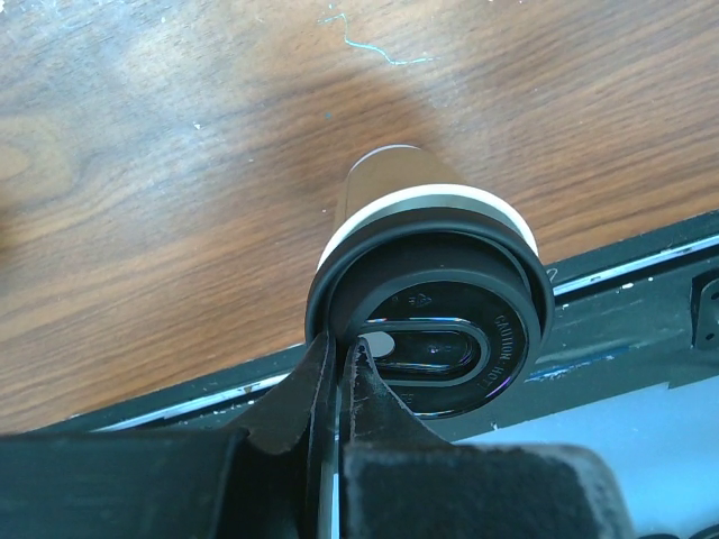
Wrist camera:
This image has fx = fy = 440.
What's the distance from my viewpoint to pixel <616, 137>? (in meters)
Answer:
0.241 m
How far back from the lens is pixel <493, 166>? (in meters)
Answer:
0.244 m
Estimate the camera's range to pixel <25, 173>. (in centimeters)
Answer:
22.4 cm
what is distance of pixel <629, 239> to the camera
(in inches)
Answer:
11.1 in
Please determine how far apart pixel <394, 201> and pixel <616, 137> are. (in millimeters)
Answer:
168 mm
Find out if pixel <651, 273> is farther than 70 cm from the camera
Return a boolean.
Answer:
False
